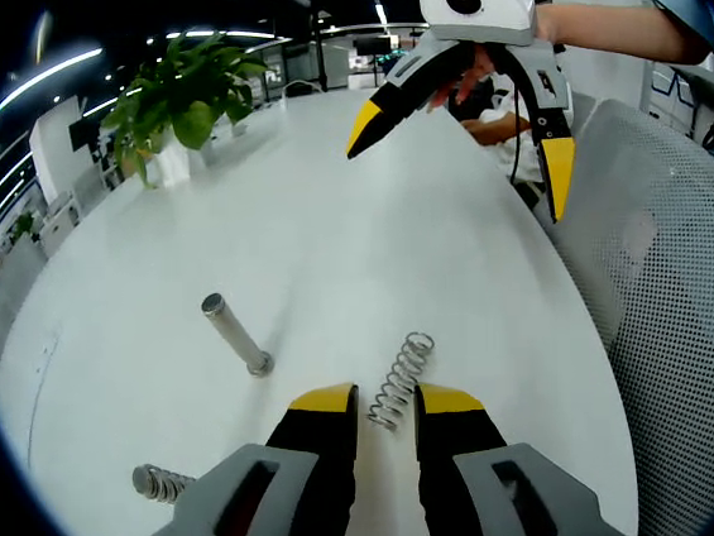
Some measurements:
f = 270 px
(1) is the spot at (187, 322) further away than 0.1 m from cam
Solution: Yep.
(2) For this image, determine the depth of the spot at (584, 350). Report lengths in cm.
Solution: That's 12 cm.
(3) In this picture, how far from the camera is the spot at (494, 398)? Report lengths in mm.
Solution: About 112 mm.
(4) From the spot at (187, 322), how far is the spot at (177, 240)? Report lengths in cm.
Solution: About 15 cm apart.
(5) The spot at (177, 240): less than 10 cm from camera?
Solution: Nope.
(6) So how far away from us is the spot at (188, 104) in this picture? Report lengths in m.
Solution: It's roughly 0.33 m from the lens.
